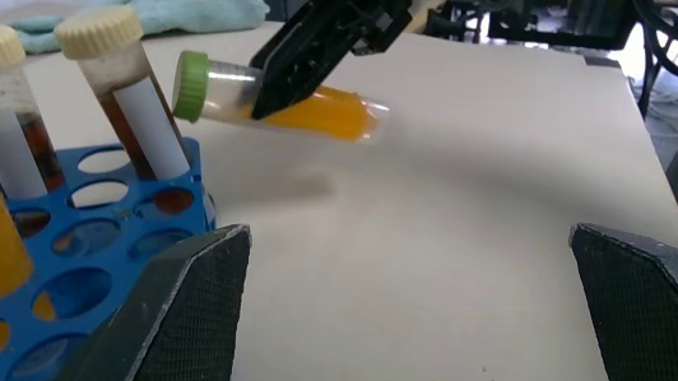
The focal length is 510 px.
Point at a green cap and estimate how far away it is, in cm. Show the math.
Location: (193, 63)
Edges: (186, 119), (195, 52)
Size in pixels = sqrt((195 - 186)^2 + (119 - 52)^2) = 68 px
Real size: about 3.3 cm
Depth = focal length * real size / size in pixels = 510 * 3.3 / 68 = 24.8 cm
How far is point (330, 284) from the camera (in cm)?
25.3
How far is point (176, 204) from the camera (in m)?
0.243
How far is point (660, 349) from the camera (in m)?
0.072
